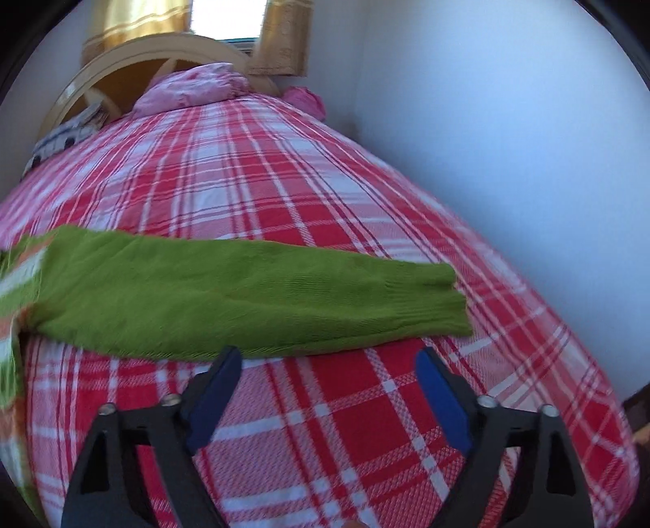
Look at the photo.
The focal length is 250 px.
Where in the image can you see the plaid sheet?
Answer: <325, 427>
Point to a white wall, then give the depth in inches.
Answer: <508, 142>, 26 inches
What's the depth of the spot at <331, 286> in this frame (inches)? Roughly is fine.
Answer: 7
